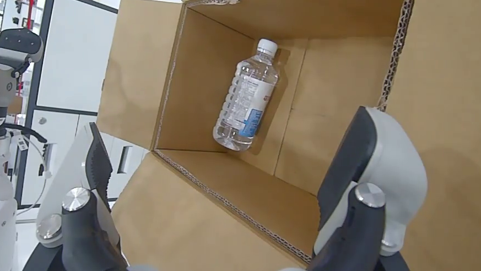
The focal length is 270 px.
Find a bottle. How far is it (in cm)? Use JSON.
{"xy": [254, 82], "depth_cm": 41.6}
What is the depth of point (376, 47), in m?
0.33
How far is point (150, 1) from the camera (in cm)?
42.1
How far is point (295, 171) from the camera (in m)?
0.40
